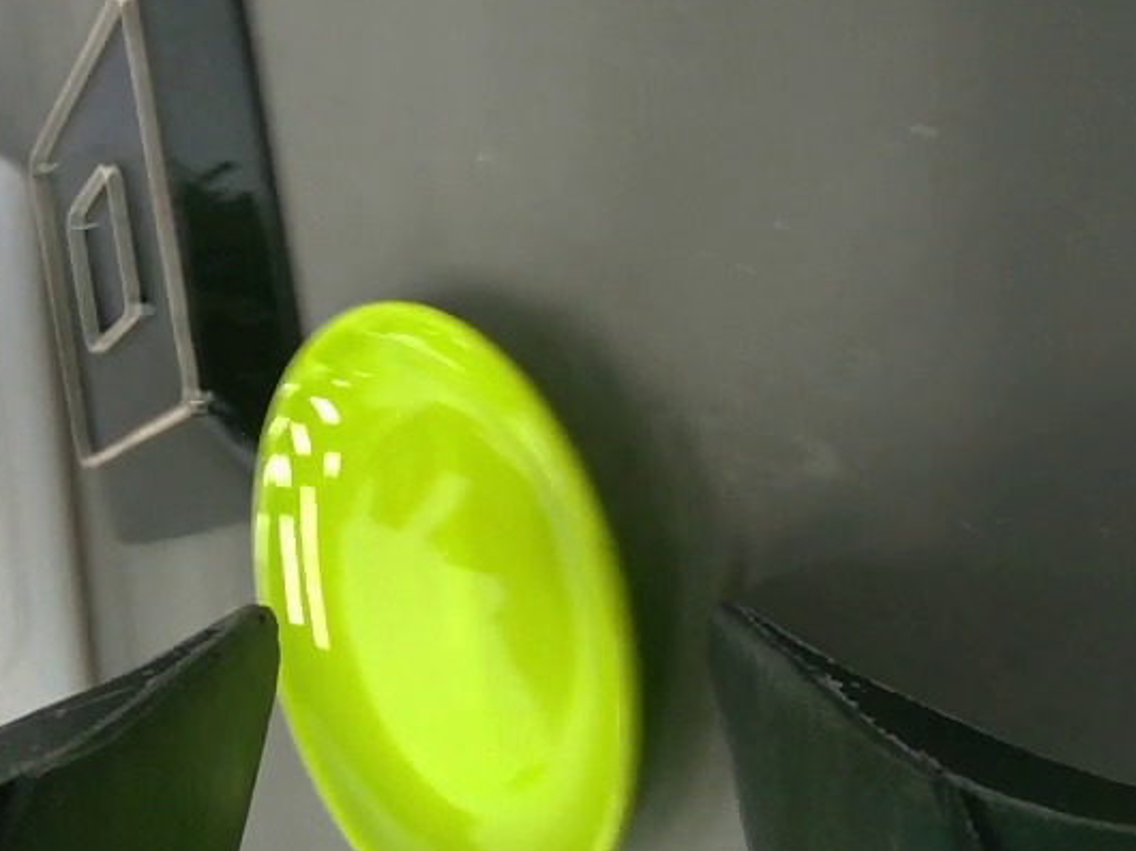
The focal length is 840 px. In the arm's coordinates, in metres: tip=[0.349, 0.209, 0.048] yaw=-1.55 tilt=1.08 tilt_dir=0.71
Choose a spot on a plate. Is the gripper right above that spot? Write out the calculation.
Plate: pixel (438, 569)
Going straight down, the gripper lands at: (582, 606)
Offset right in the image ≈ -0.052 m
Offset up in the image ≈ -0.001 m
Image right, in the arm's axes = (cos(yaw), sin(yaw)) = (cos(-1.55), sin(-1.55)) = (0.021, -1.000)
Image up, in the arm's axes = (-sin(yaw), cos(yaw)) = (1.000, 0.021)
Move = offset right * image right + offset up * image up = -0.052 * (0.021, -1.000) + (-0.001) * (1.000, 0.021) = (-0.002, 0.052) m
New position = tip + move = (0.349, 0.209) + (-0.002, 0.052) = (0.347, 0.261) m
Distance to move = sqrt((-0.002)^2 + 0.052^2) = 0.052 m
Lined up (within 0.02 m)? 0.052 >= 0.02, so no
